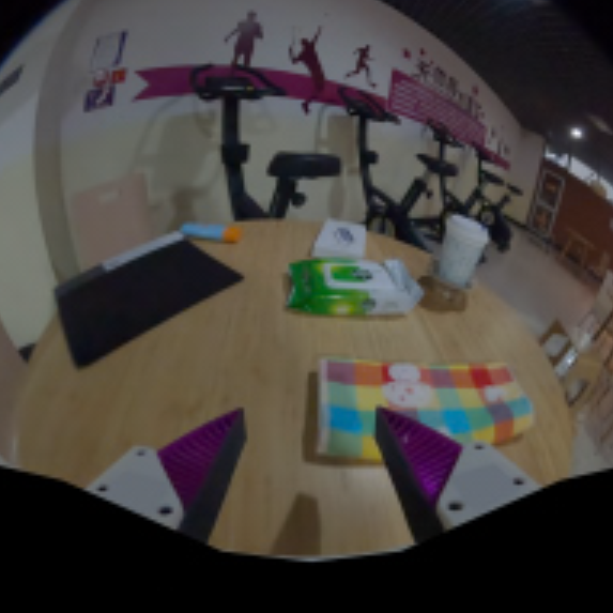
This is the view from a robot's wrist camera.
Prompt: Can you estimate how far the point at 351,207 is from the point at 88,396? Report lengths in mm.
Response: 2710mm

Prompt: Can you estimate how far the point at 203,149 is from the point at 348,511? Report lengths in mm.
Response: 1982mm

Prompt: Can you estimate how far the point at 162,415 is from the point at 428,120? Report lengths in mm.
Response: 3553mm

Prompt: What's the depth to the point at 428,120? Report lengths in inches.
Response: 98.0in

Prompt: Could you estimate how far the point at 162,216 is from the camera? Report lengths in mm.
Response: 1672mm

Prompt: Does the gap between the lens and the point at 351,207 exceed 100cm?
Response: Yes

